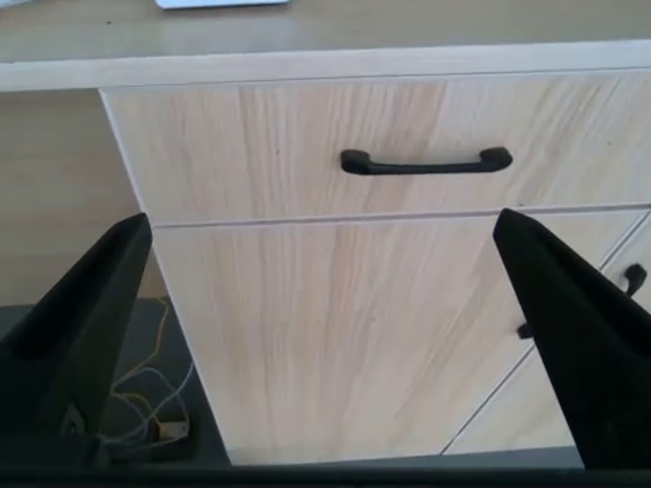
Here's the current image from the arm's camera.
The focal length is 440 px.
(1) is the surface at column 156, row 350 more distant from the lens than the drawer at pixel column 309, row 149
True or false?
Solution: True.
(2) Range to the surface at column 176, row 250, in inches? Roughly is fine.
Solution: 16
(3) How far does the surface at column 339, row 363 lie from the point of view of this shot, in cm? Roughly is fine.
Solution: 70
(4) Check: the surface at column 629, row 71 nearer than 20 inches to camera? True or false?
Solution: True.
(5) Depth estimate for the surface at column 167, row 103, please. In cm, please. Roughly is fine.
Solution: 28
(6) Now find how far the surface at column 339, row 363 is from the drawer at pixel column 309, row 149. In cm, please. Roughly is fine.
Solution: 45
